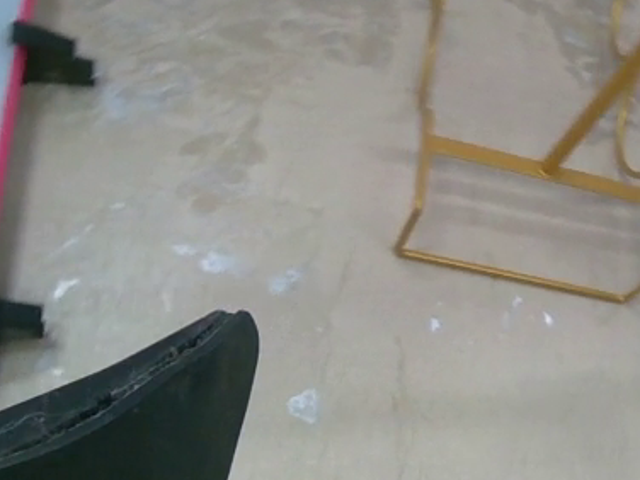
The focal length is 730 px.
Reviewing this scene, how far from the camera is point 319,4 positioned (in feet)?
1.674

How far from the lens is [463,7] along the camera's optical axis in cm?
52.9

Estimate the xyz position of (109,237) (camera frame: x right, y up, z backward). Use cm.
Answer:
(-10.6, 0.2, -41.8)

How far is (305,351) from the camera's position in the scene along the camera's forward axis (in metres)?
0.402

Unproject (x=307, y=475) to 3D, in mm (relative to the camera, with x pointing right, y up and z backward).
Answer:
(-4, -115, -375)

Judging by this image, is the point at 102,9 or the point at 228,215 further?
the point at 102,9

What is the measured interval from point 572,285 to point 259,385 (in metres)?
0.193

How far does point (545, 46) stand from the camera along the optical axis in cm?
52.4

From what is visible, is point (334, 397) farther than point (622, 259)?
No

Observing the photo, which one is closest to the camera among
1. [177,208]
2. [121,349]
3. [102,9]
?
[121,349]

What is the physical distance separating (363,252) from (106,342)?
0.458 feet

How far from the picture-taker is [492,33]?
52.2cm

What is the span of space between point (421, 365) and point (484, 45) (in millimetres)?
245

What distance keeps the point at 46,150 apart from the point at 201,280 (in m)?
0.112

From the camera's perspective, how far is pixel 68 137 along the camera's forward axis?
0.441 meters

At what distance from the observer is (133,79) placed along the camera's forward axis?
464 millimetres

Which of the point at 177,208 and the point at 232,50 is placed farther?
the point at 232,50

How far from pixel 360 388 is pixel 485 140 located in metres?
0.188

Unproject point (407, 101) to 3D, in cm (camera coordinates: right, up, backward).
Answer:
(5.9, 9.2, -48.3)

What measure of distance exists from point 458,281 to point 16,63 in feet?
0.867

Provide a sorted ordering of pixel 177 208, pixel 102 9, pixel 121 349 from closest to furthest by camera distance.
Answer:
pixel 121 349
pixel 177 208
pixel 102 9

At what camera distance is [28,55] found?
0.430m

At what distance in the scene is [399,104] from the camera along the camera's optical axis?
48.1 centimetres
